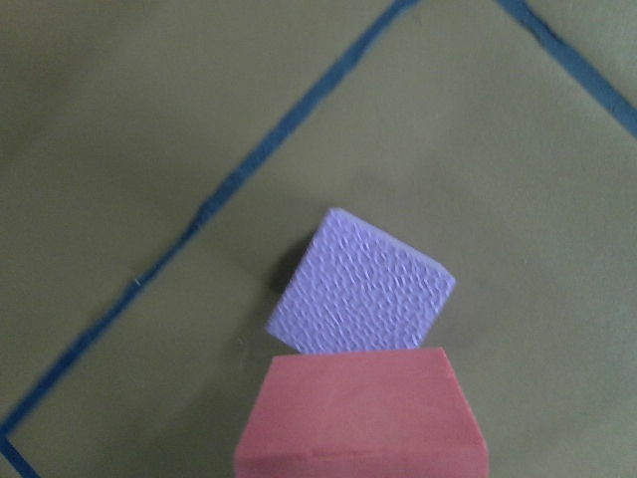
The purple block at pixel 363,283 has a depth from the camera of 0.193m.
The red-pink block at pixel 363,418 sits 0.134m from the camera.
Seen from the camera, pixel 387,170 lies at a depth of 0.249m.
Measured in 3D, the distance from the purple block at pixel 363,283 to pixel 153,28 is 0.193m.
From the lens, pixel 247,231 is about 0.263m away.
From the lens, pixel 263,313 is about 0.264m away.
